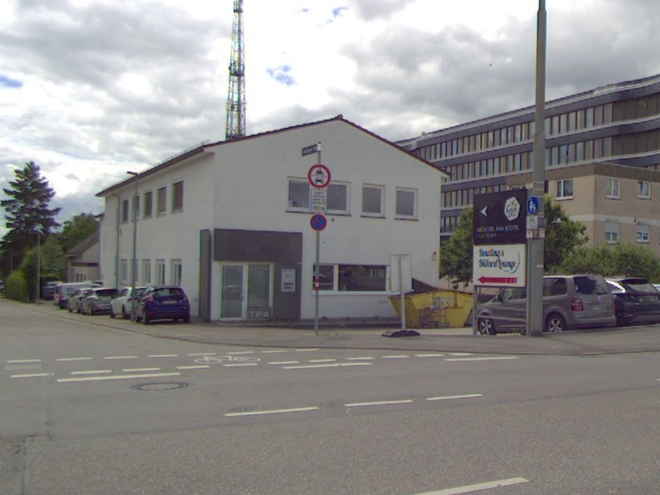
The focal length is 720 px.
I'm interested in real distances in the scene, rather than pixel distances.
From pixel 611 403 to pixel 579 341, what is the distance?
7.48m

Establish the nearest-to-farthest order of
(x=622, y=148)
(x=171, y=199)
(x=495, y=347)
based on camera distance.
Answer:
(x=495, y=347) < (x=171, y=199) < (x=622, y=148)

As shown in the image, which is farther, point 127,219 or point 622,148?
point 622,148

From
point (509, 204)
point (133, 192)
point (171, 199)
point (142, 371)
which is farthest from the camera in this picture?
point (133, 192)

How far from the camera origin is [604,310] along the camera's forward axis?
1741 cm

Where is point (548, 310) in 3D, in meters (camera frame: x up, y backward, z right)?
(-1.56, -18.01, 5.65)

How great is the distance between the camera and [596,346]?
1396cm

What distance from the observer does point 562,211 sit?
1531 inches

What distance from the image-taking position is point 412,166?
33.4 metres

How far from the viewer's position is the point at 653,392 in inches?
325

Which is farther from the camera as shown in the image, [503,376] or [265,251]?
[265,251]

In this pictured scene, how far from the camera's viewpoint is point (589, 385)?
8852 mm

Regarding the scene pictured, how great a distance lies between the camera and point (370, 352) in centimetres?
1292

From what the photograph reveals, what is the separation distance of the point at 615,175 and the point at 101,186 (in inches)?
1307

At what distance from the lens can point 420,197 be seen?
3353cm

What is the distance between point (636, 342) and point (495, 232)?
180 inches

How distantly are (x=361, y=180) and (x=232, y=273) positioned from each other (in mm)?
7042

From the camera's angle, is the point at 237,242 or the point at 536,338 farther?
the point at 237,242

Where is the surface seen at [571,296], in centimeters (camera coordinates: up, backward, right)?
(-117, -1716, 598)

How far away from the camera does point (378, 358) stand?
12.0 metres

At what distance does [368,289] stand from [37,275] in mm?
53482

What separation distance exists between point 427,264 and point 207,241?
1034 centimetres

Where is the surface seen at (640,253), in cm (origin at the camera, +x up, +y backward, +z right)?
(-24, -3206, 1453)
